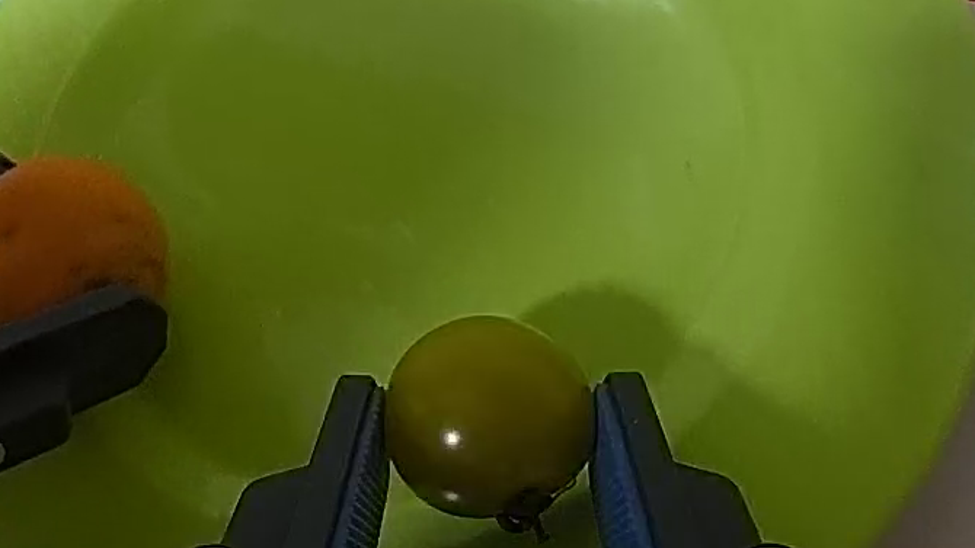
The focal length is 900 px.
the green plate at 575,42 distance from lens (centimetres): 17
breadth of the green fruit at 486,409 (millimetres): 27
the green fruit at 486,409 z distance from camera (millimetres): 107
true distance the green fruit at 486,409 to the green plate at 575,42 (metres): 0.09
